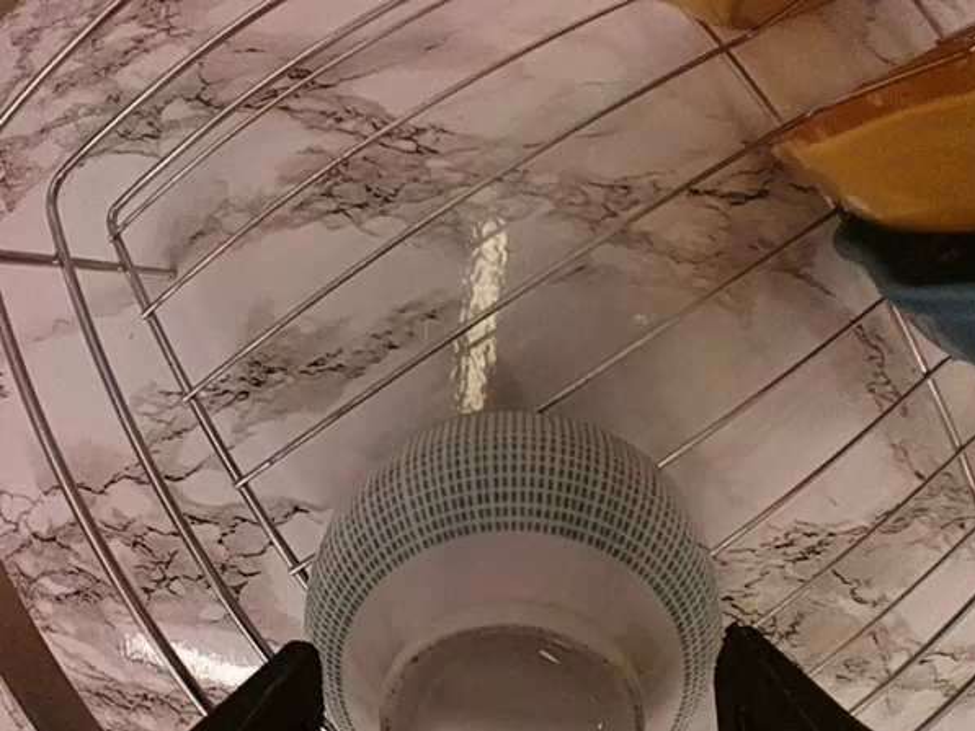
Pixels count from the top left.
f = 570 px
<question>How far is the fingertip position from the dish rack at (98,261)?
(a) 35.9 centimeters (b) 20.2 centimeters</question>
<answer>b</answer>
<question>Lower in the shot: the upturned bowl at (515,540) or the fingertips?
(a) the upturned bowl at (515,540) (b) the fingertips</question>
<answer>b</answer>
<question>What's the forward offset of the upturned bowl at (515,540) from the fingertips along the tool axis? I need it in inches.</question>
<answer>0.6 inches</answer>
